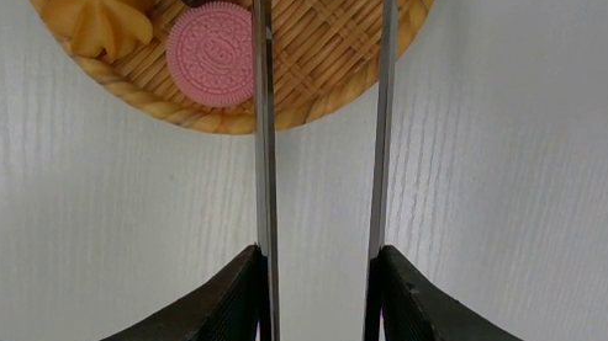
- Which direction and how far sideways to align the fingertips with the pink cookie in centimetres?
- Left: 5 centimeters
- Exercise: find the lateral displacement from the fingertips to the food at pixel (99, 4). Measure in centimetres.
- Left: 9 centimeters
- How far does the arm still need to advance before the fingertips are even with the pink cookie in centimetres?
- ~9 centimeters
